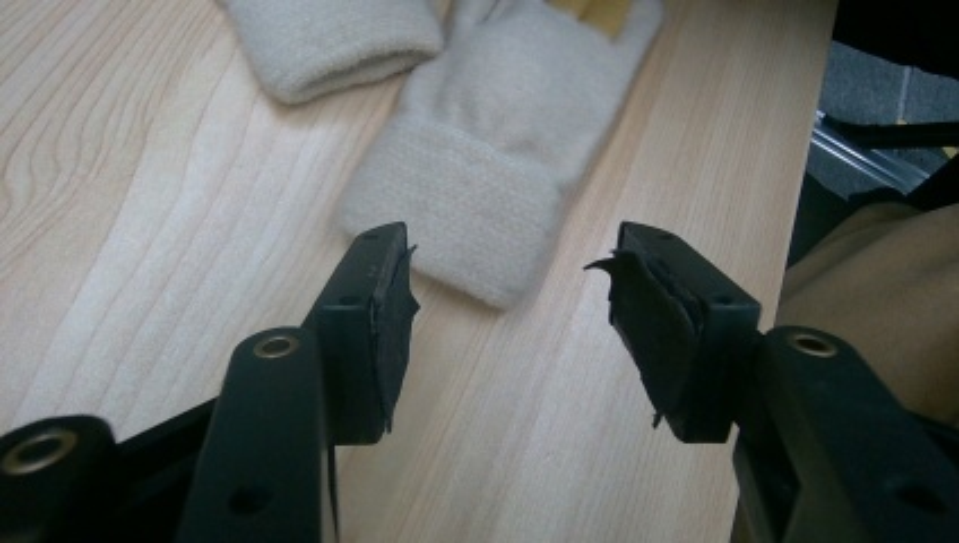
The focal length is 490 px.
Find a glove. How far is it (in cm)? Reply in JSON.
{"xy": [480, 152], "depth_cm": 18.1}
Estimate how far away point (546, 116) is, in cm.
18.9
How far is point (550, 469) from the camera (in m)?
0.172
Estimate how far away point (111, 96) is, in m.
0.182
